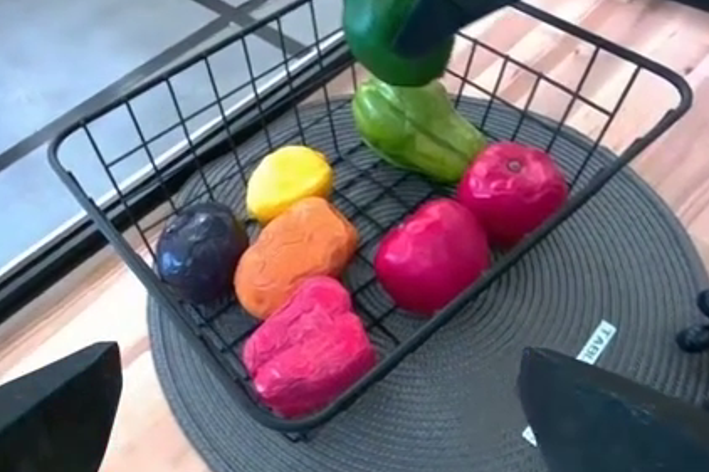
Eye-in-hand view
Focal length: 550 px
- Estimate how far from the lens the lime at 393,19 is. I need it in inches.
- 9.7 in.
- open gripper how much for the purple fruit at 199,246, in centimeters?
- Looks like 5.2 cm.
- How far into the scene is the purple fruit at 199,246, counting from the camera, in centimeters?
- The camera is 33.6 cm from the purple fruit at 199,246.
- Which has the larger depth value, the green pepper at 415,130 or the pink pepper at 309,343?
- The green pepper lies farther out.
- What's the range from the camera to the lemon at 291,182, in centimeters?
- Its depth is about 37.1 cm.
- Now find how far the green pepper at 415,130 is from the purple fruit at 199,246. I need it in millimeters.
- About 170 mm, straight-line.
